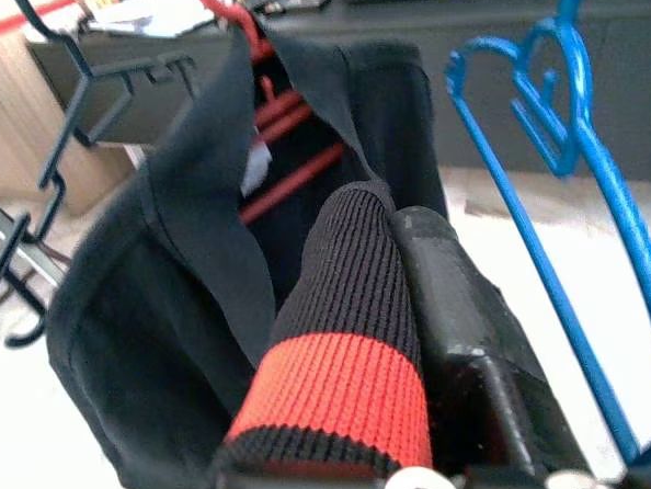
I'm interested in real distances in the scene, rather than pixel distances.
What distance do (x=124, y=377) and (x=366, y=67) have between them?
0.26m

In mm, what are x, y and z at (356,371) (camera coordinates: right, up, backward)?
(5, -20, -71)

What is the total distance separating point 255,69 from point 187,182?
9.0 cm

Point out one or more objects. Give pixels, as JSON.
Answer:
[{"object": "red band", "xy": [338, 389]}]

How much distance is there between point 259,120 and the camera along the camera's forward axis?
0.27m

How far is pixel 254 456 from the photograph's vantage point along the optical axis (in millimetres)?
64

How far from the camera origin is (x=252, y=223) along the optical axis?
279 millimetres

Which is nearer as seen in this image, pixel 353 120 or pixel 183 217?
pixel 183 217

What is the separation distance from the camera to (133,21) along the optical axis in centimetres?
112.7

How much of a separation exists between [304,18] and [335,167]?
0.74 meters

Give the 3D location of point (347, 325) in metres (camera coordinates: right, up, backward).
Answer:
(0.003, -0.012, -0.064)

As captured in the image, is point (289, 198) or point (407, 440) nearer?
point (407, 440)

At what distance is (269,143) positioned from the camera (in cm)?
28.1

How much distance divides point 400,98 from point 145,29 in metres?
0.98

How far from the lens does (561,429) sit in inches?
3.10

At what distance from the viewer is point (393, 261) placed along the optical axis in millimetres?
71

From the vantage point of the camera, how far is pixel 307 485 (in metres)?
0.06

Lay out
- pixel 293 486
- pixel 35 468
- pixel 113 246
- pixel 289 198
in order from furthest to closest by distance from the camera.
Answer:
1. pixel 35 468
2. pixel 289 198
3. pixel 113 246
4. pixel 293 486
